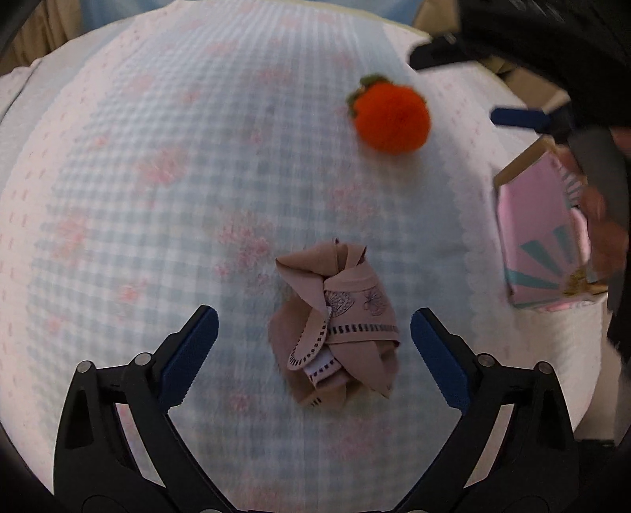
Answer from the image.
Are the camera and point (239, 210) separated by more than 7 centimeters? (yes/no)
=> yes
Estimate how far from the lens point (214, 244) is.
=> approx. 14.8 centimeters
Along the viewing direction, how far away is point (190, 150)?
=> approx. 16.8 centimeters
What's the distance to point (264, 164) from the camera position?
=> approx. 17.8 centimeters
